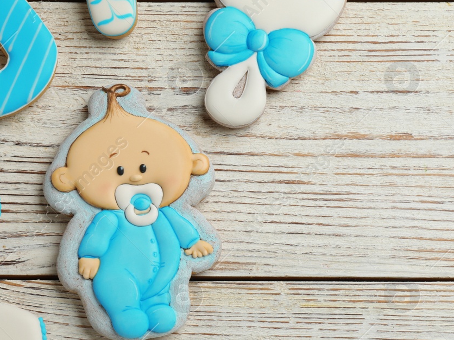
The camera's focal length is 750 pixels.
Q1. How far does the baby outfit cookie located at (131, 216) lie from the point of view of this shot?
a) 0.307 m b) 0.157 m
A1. a)

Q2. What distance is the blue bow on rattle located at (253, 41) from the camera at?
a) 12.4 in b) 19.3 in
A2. a)

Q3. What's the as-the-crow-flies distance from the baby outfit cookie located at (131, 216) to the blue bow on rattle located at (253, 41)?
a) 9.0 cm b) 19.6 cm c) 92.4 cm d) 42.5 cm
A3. a)

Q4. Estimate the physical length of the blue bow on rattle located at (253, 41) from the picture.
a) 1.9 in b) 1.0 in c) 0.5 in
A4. a)

